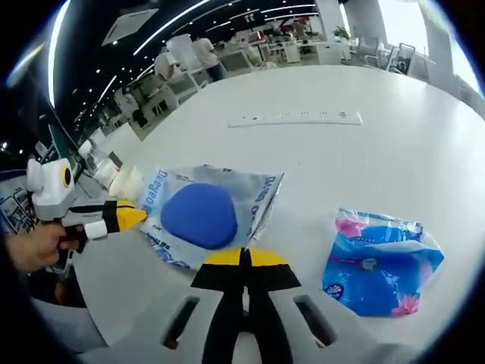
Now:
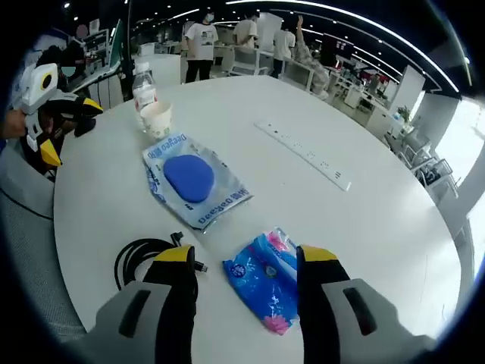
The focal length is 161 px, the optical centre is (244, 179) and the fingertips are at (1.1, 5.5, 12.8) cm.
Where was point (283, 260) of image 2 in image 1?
[372, 241]
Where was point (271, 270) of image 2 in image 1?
[369, 261]
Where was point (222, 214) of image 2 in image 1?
[253, 236]
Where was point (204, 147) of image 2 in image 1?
[192, 168]
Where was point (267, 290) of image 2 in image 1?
[379, 284]
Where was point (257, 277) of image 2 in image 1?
[357, 280]
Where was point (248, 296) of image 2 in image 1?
[363, 308]
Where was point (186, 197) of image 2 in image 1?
[212, 244]
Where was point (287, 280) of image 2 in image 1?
[392, 258]
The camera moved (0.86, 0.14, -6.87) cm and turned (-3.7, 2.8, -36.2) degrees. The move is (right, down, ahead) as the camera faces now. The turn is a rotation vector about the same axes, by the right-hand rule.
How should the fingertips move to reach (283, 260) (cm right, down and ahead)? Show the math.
Same point in image 1: (372, 241)
Lens distortion: too large to triangulate
Depth by eye ≈ 17.5 cm
Right of the camera ≈ 4.8 cm
Down from the camera ≈ 10.0 cm
Offset = (right, down, depth) − fingertips = (4.8, 10.0, 17.5) − (1.1, 5.5, 12.8) = (3.7, 4.5, 4.7) cm
Would closing now pinch that exact spot? no
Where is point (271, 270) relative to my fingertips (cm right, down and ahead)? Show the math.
Same point in image 1: (369, 261)
Lens distortion: too large to triangulate
Depth by eye ≈ 17.1 cm
Right of the camera ≈ 3.3 cm
Down from the camera ≈ 11.1 cm
Offset = (right, down, depth) − fingertips = (3.3, 11.1, 17.1) − (1.1, 5.5, 12.8) = (2.2, 5.6, 4.3) cm
Would closing now pinch that exact spot? no
